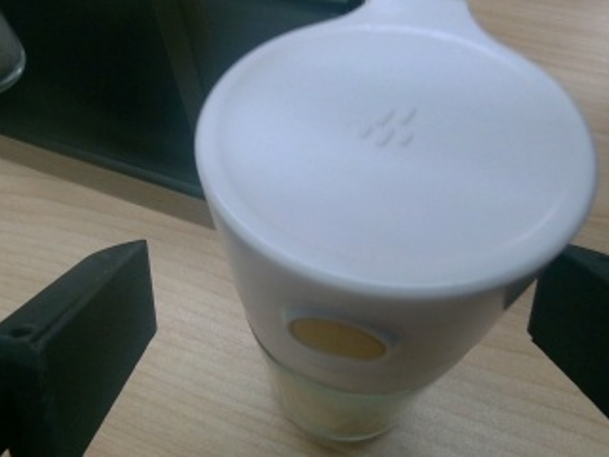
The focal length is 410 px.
The point at x=217, y=383 is at a depth of 0.153 meters.
The depth of the point at x=2, y=63 is 0.221 meters.
As the crow flies, the point at x=290, y=427 to the point at x=103, y=164 is 0.153 meters.
In this image, the depth of the point at x=284, y=433 is roughly 0.143 meters.
The segment joining the point at x=147, y=73 and the point at x=217, y=383 has a length of 0.181 meters.
The range from the camera to the point at x=290, y=427 is 0.144 meters.
Measured from the camera, the closer of the point at x=147, y=73 and the point at x=18, y=214 is the point at x=18, y=214.
